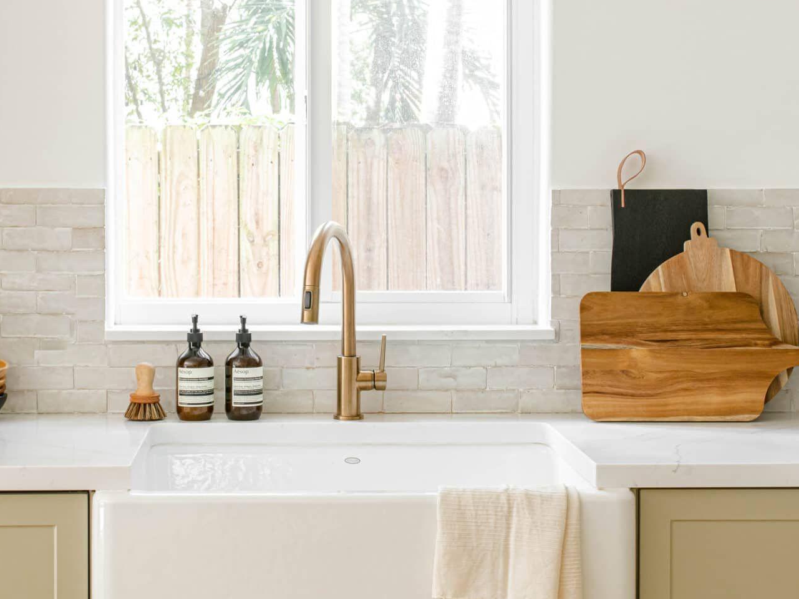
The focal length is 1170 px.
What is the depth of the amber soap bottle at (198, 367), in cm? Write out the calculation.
Edges: (195, 314), (195, 420)
True span across the line of sight ≈ 22.2 cm
Span in the image = 420 − 314 = 106 px
Depth = focal length × true span ÷ span in the image = 1170 × 22.2 ÷ 106 = 245.0 cm
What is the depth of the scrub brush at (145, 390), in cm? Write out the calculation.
Edges: (145, 363), (145, 421)
True span across the line of sight ≈ 12.1 cm
Span in the image = 421 − 363 = 58 px
Depth = focal length × true span ÷ span in the image = 1170 × 12.1 ÷ 58 = 244.1 cm
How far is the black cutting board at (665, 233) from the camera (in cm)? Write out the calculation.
Edges: (639, 189), (639, 290)
True span across the line of sight ≈ 22.3 cm
Span in the image = 290 − 189 = 101 px
Depth = focal length × true span ÷ span in the image = 1170 × 22.3 ÷ 101 = 258.3 cm
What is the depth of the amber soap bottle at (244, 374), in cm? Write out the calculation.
Edges: (243, 316), (244, 420)
True span across the line of sight ≈ 21.9 cm
Span in the image = √((244 − 243)² + (420 − 316)²) = 104 px
Depth = focal length × true span ÷ span in the image = 1170 × 21.9 ÷ 104 = 246.4 cm
